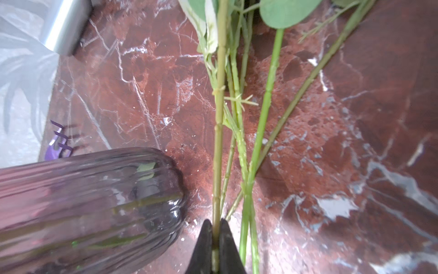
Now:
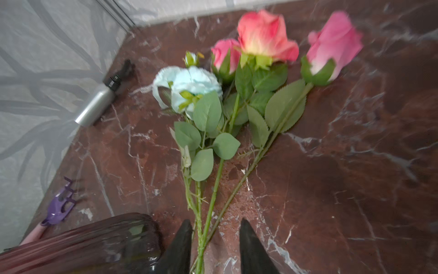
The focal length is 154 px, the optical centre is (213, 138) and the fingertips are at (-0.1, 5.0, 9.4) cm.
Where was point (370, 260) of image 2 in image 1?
out of view
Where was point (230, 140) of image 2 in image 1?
out of view
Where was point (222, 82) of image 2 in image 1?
out of view
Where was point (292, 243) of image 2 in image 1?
[424, 164]
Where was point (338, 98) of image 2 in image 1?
out of view
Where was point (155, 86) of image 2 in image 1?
out of view
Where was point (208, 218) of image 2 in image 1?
[258, 137]
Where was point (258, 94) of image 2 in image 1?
out of view
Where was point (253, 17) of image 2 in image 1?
out of view
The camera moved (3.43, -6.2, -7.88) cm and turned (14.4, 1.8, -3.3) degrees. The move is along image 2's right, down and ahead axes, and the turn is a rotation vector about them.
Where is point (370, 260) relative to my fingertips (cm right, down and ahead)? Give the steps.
In image 1: out of view, so can't triangulate
Depth by eye ≈ 13.8 cm
Right of the camera ≈ 14.2 cm
Down from the camera ≈ 10.3 cm
From the fingertips = (right, down, depth) - fingertips = (14.2, 10.3, 13.8) - (-0.1, 5.0, 9.4) = (14.3, 5.3, 4.4) cm
Between the fingers? no
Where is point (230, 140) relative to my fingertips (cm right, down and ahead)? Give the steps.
In image 1: out of view, so can't triangulate
Depth by eye ≈ 18.6 cm
Right of the camera = (x - centre x) * depth / focal length = (230 - 213) * 18.6 / 154 = 2.1 cm
Down from the camera = (y - centre y) * depth / focal length = (140 - 138) * 18.6 / 154 = 0.2 cm
From the fingertips = (right, down, depth) - fingertips = (2.1, 0.2, 18.6) - (-0.1, 5.0, 9.4) = (2.2, -4.8, 9.2) cm
Between the fingers? no
